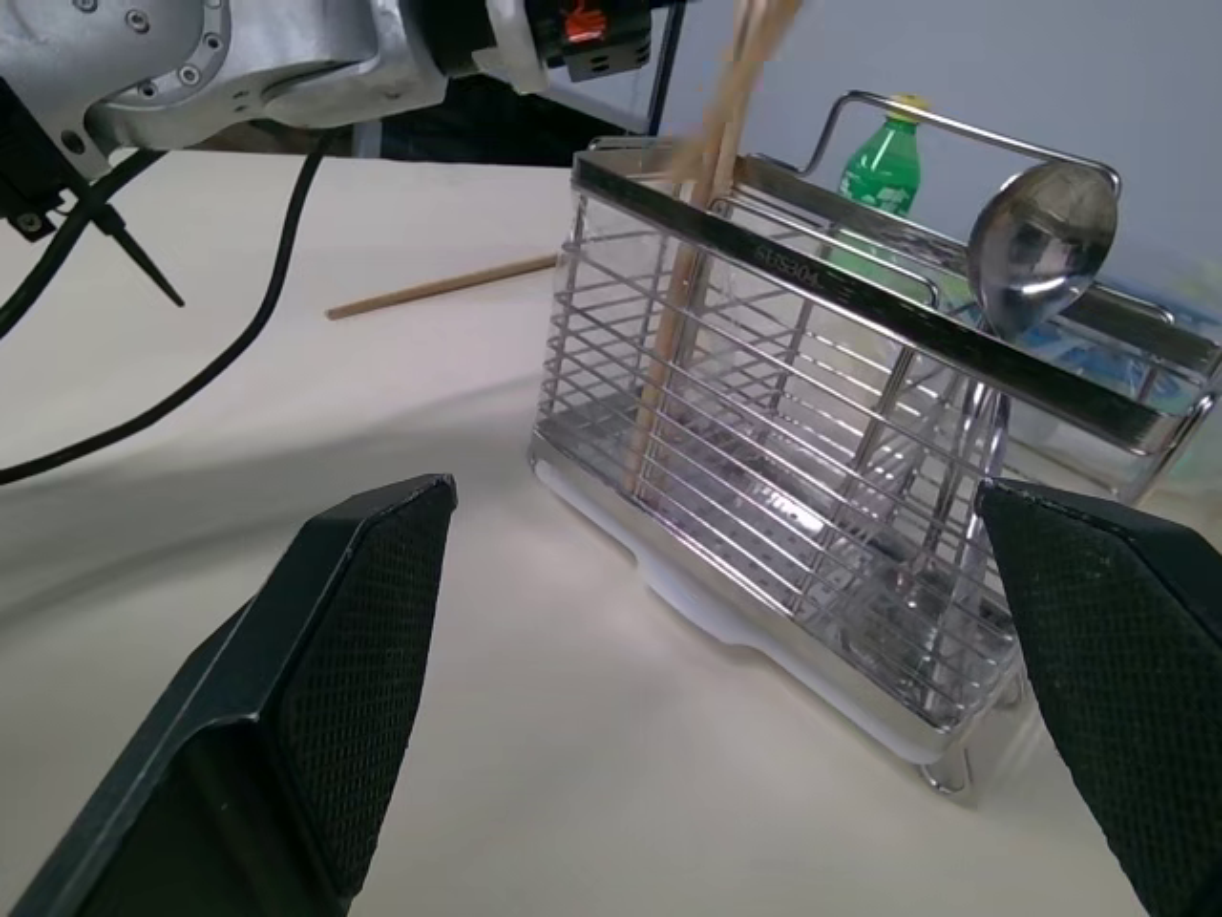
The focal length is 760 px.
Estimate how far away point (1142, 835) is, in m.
0.069
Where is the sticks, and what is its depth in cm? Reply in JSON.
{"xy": [716, 153], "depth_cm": 28.7}
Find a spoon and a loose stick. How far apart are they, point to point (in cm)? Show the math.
Spoon: pixel (1039, 228), depth ≈ 22.8 cm
Loose stick: pixel (451, 287), depth ≈ 51.1 cm
Difference across the image ≈ 23.8 cm
Depth difference = 51.1 − 22.8 = 28.3 cm
Distance = √(difference across the image² + depth difference²) = √(23.8² + 28.3²) = 37.0 cm
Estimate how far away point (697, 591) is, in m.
0.287
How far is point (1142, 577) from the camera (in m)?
0.069
